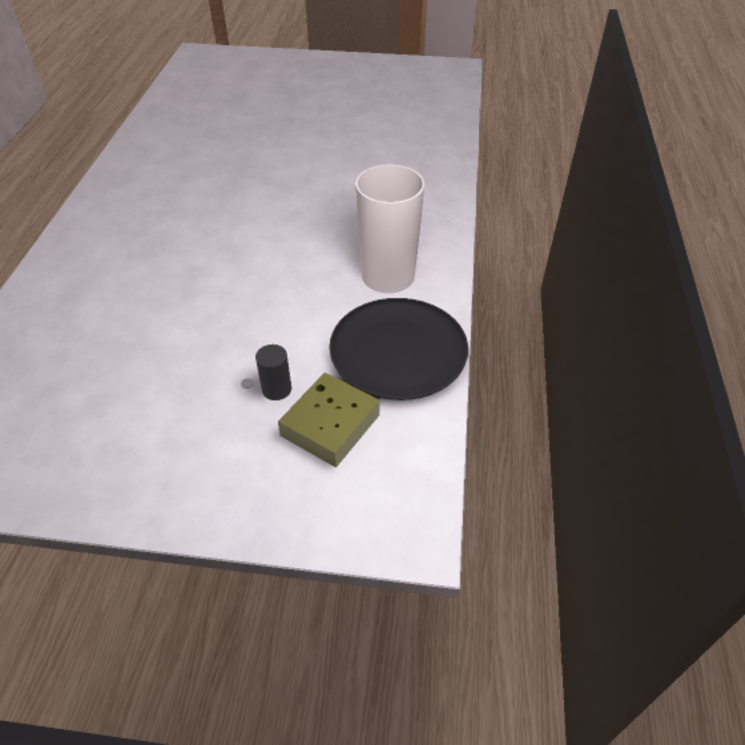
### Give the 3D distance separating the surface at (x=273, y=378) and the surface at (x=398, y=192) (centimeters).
40.9 cm

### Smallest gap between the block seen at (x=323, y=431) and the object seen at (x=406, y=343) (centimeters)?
1.2 cm

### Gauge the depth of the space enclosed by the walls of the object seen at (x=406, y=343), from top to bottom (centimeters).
1.9 cm

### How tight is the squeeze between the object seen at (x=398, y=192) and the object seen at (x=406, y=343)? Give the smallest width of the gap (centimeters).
3.4 cm

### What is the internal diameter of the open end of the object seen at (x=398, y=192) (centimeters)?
10.6 cm

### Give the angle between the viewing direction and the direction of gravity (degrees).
41 degrees

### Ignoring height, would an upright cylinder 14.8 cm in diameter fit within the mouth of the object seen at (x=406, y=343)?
yes

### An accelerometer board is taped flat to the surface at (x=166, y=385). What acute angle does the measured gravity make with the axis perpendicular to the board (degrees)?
0 degrees

